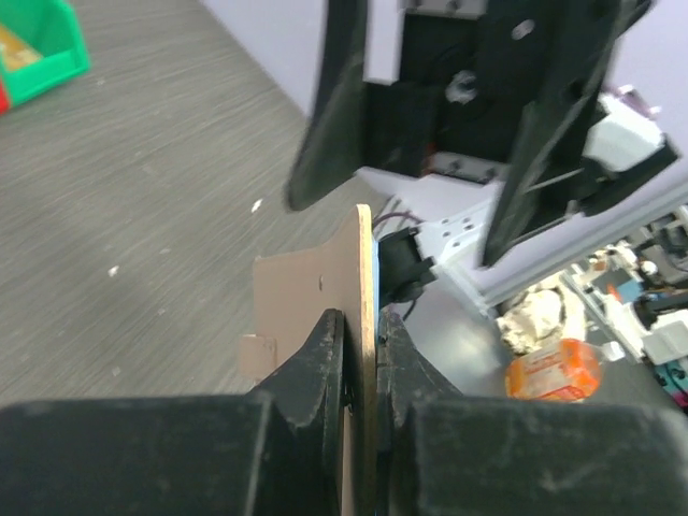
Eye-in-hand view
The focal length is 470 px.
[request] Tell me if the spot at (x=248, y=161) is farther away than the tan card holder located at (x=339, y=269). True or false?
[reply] True
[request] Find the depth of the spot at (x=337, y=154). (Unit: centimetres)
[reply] 23.9 centimetres
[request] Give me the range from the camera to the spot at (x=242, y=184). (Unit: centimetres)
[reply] 67.6 centimetres
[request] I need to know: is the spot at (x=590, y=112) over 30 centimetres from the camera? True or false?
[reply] False
